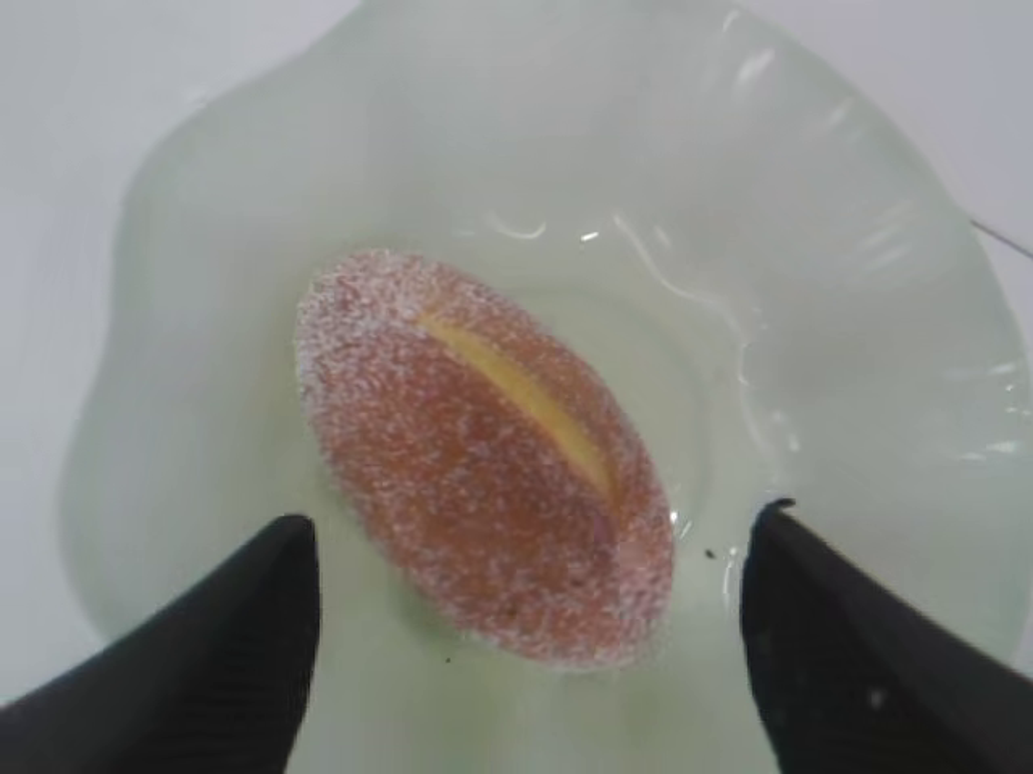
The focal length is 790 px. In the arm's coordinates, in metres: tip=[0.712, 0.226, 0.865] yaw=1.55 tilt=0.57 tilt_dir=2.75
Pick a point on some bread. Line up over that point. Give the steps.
Bread: at (485, 452)
Spot straight below the gripper: (475, 547)
Gap right in the picture ≈ 0.001 m
Gap up in the picture ≈ 0.019 m
Picture right, in the arm's axes = (cos(yaw), sin(yaw)) = (cos(1.55), sin(1.55)) = (0.021, 1.000)
Picture up, in the arm's axes = (-sin(yaw), cos(yaw)) = (-1.000, 0.021)
Move = gap right * picture right + gap up * picture up = 0.001 * (0.021, 1.000) + 0.019 * (-1.000, 0.021) = (-0.019, 0.001) m
Target = tip + move = (0.712, 0.226) + (-0.019, 0.001) = (0.693, 0.227) m
Distance to move = sqrt((-0.019)^2 + 0.001^2) = 0.019 m
Lined up to begin with (within 0.02 m)? 0.019 < 0.02, so yes
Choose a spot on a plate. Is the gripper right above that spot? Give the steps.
Plate: at (841, 324)
Spot straight below the gripper: (475, 547)
Gap right in the picture ≈ 0.106 m
Gap up in the picture ≈ 0.058 m
Picture right, in the arm's axes = (cos(yaw), sin(yaw)) = (cos(1.55), sin(1.55)) = (0.021, 1.000)
Picture up, in the arm's axes = (-sin(yaw), cos(yaw)) = (-1.000, 0.021)
Move = gap right * picture right + gap up * picture up = 0.106 * (0.021, 1.000) + 0.058 * (-1.000, 0.021) = (-0.056, 0.107) m
Target = tip + move = (0.712, 0.226) + (-0.056, 0.107) = (0.656, 0.333) m
Distance to move = sqrt((-0.056)^2 + 0.107^2) = 0.121 m
Lined up (within 0.02 m)? 0.121 >= 0.02, so no
